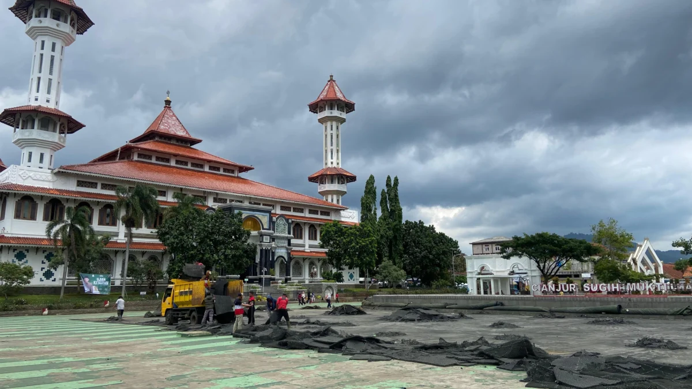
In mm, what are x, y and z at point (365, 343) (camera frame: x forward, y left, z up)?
(11102, -442, -3403)

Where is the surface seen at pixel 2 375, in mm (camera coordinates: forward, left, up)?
(8594, 6091, -3206)

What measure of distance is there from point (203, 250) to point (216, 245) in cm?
141

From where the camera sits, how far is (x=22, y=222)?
135ft

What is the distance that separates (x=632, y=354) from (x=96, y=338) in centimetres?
1441

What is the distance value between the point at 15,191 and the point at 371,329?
36.9 metres

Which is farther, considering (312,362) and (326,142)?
(326,142)

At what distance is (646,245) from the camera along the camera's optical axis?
65.4 meters

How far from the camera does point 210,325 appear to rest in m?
17.0

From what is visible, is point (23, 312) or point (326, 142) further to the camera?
point (326, 142)

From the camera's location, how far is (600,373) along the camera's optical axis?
726 cm

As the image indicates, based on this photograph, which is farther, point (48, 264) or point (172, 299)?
point (48, 264)

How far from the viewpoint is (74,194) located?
43.6 m

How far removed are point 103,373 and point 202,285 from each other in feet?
34.0

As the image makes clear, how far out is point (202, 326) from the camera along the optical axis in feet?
55.7

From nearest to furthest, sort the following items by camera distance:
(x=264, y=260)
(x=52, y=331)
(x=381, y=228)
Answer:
(x=52, y=331) < (x=264, y=260) < (x=381, y=228)

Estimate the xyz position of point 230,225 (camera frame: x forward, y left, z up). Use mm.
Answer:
(40938, 9753, -2627)

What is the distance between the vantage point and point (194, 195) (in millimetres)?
51844

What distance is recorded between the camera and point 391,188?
6306cm

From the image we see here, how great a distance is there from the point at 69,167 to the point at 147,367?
41302mm

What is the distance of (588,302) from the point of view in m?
24.1

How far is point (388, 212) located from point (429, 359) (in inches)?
2111

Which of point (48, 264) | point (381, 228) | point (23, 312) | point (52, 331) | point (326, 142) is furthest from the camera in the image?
point (326, 142)
